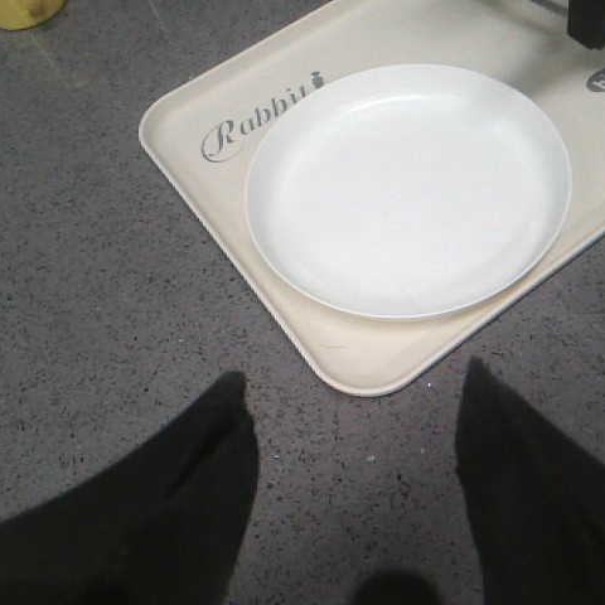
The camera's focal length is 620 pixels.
- Without touching the camera, which way should the plate at (409, 188) be moved sideways so that it's centred horizontally in the frame?
= left
- Given a 0.27 metres finger opening, is the plate at (409, 188) too wide? Return a boolean.
= False
